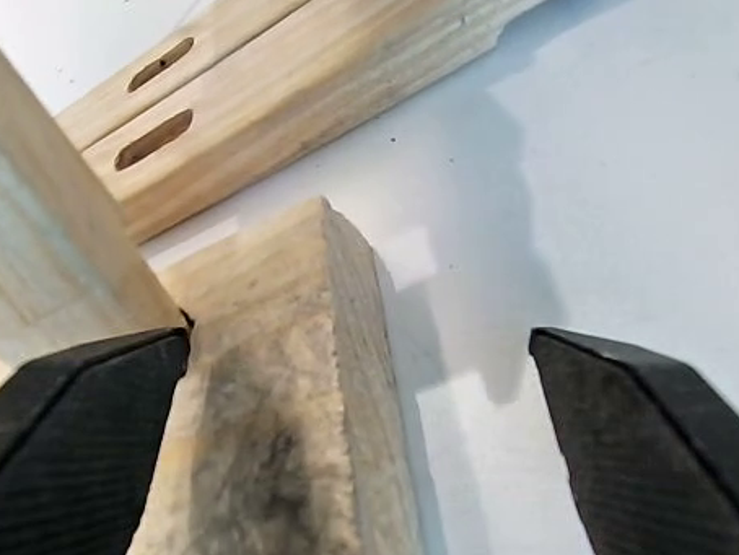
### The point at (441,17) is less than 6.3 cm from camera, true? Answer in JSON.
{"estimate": false}

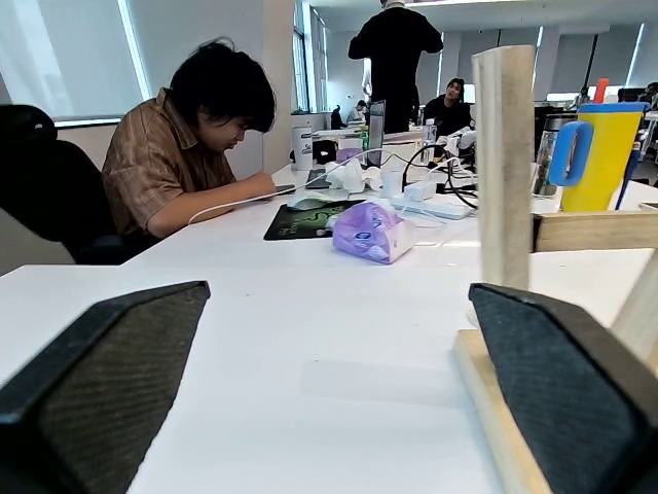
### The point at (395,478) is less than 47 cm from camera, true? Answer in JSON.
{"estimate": true}

